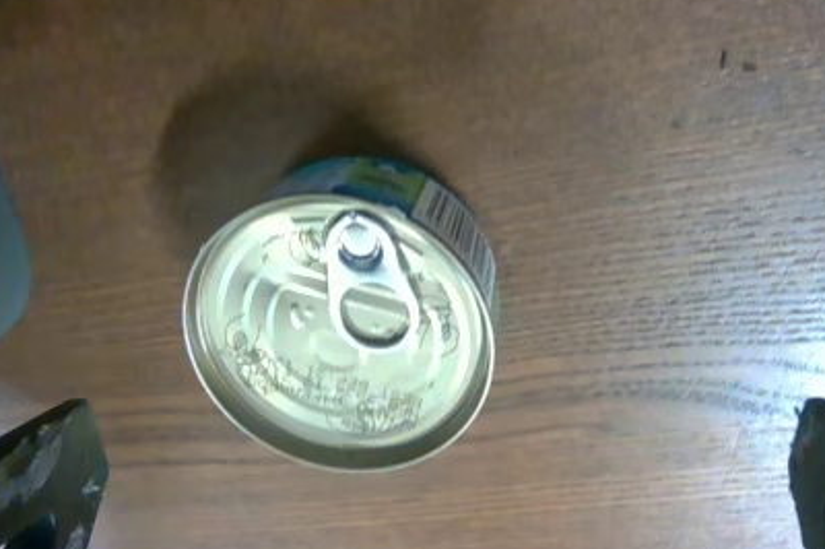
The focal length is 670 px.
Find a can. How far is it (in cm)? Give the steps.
Pixel: (341, 298)
Opposite edges: (184, 313), (496, 313)
Size in pixels = 496 - 184 = 312 px
True size ≈ 7.5 cm
Distance = focal length · true size / size in pixels = 670 · 7.5 / 312 = 16.1 cm
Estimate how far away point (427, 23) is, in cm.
16.5
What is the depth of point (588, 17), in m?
0.160
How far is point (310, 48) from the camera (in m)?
0.171
